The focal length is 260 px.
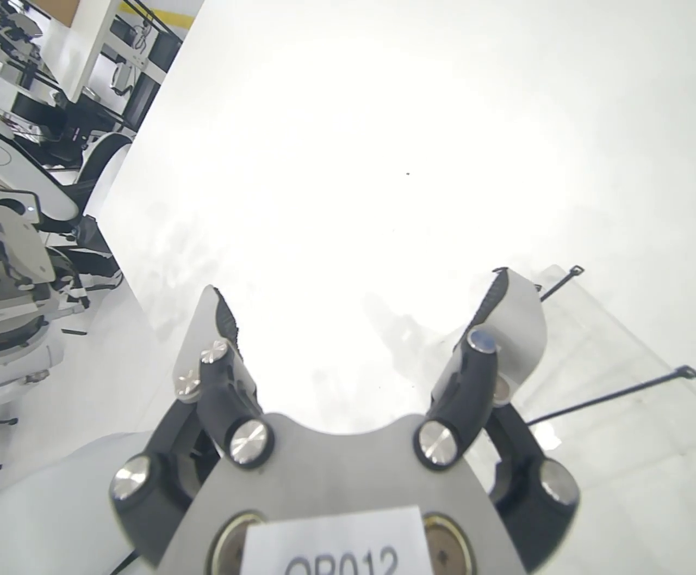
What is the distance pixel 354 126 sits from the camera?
0.834 feet

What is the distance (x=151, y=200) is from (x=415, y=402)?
510mm

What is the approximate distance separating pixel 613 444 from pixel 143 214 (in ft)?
2.052

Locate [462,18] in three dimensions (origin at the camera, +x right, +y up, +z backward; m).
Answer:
(0.097, 0.225, -0.216)

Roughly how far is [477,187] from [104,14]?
4.903ft

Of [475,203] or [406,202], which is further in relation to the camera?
[406,202]

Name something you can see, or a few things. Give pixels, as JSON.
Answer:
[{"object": "clear sheet", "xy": [598, 338]}]

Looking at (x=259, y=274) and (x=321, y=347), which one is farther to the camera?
(x=259, y=274)

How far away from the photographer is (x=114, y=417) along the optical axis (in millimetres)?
1713

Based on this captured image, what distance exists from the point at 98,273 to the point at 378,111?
2310mm

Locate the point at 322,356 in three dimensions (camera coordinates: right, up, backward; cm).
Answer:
(-2.8, -7.9, -23.4)

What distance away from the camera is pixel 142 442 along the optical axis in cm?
41.8

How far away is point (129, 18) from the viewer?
5.976ft

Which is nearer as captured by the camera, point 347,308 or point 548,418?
point 548,418

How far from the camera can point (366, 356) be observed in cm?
21.6

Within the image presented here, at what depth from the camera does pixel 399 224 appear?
0.718 feet

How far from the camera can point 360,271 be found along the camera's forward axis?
0.753 feet

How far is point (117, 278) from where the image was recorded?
1854 mm
